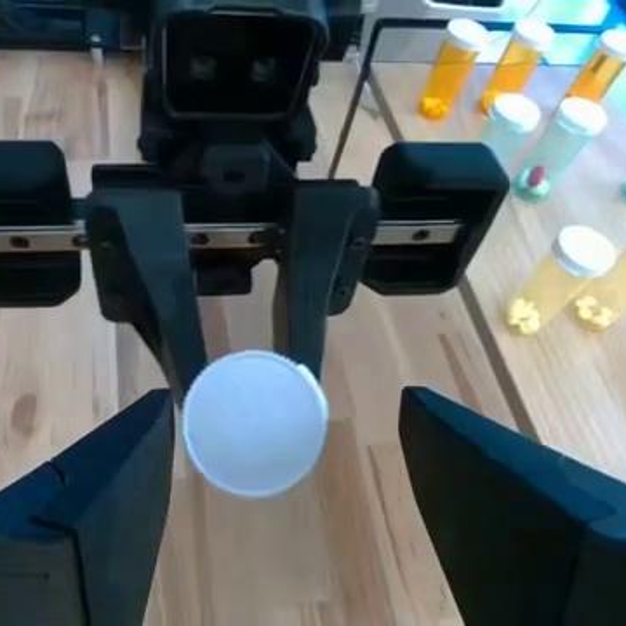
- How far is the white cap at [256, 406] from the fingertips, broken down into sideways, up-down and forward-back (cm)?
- 0.8 centimetres left, 0.5 centimetres up and 0.8 centimetres back.
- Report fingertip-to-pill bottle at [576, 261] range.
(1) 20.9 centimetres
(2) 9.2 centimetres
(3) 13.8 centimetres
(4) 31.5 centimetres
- (1) 20.9 centimetres
